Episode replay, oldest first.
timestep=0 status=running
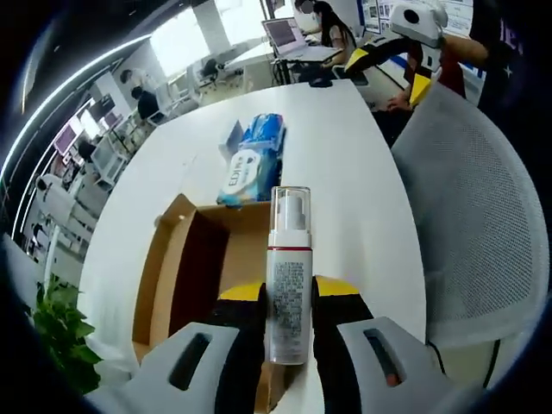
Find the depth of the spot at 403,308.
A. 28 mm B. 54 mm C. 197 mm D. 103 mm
C
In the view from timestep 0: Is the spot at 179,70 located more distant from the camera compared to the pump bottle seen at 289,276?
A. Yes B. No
A
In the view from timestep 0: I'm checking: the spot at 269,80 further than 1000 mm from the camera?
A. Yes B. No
A
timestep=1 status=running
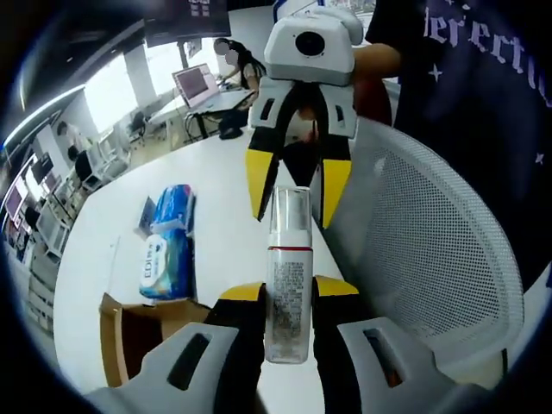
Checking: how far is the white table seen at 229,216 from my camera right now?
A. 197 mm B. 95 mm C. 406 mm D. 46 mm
C
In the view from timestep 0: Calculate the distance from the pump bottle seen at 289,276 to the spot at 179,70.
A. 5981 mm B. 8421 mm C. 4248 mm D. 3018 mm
A
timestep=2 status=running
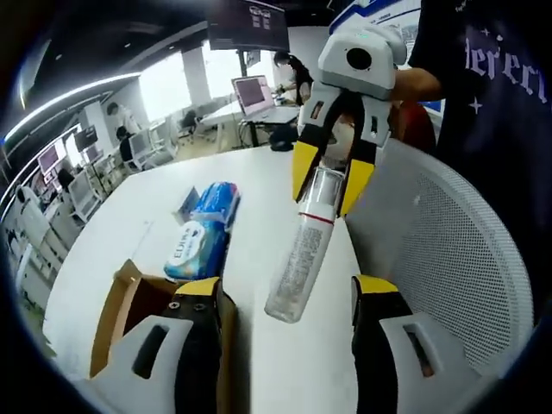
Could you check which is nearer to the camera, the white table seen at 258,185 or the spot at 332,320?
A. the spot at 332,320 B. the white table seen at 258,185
A
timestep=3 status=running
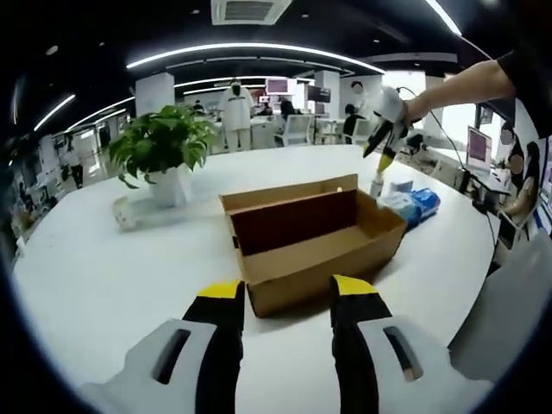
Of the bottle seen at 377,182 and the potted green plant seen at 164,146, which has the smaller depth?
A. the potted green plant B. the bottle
A
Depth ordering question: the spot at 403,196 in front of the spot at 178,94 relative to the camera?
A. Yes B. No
A
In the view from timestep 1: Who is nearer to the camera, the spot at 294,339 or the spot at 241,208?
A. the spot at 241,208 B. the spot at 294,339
B
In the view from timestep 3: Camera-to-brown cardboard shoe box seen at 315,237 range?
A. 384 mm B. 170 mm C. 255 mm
A
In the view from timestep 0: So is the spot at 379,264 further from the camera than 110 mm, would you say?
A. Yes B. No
A
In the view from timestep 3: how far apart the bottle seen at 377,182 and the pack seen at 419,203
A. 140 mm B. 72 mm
A
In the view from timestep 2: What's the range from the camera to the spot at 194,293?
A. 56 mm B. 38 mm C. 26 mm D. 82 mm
D
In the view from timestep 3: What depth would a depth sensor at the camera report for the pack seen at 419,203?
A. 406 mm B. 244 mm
A
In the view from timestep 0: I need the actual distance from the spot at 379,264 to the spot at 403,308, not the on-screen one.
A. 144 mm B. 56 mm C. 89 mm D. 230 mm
C
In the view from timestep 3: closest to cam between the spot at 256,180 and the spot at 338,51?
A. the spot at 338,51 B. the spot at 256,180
B
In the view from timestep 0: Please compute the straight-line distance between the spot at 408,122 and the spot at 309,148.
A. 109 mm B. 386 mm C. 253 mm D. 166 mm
C
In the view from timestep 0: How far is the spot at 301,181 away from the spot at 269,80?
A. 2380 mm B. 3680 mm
A
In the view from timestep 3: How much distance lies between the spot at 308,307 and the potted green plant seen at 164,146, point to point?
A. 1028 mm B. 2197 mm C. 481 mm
C
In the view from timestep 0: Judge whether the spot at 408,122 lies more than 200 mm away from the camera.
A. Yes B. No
A
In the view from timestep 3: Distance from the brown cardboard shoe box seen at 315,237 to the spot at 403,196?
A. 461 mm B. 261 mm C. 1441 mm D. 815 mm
B
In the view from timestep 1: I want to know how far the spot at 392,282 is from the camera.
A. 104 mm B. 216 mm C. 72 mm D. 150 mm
B
